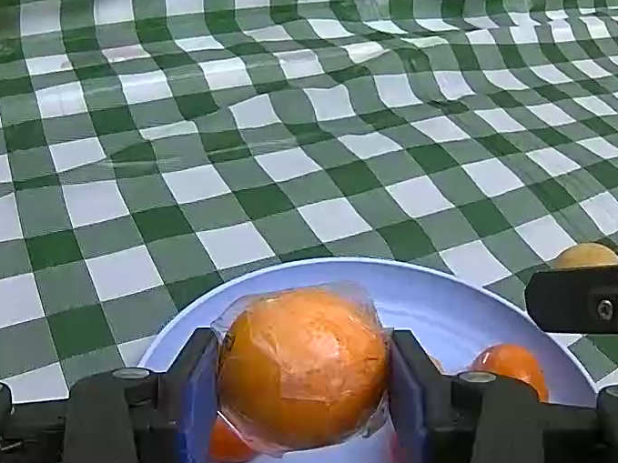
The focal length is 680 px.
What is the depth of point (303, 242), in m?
0.364
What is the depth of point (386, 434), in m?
0.267
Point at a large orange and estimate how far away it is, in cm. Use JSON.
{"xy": [303, 360], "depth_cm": 12.8}
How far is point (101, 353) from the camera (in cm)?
28.7
